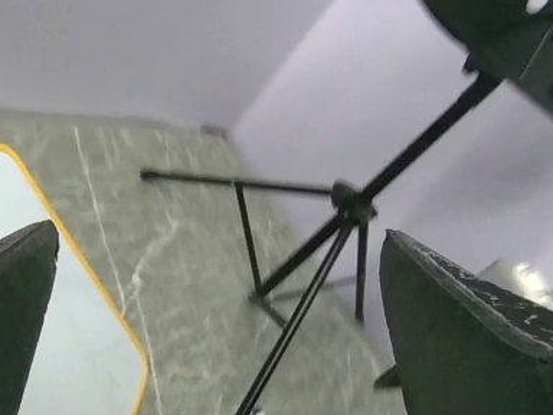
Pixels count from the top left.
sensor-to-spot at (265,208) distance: 99.9 cm
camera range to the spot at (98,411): 48.1 cm
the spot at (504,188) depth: 82.5 cm
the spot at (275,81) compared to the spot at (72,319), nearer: the spot at (72,319)
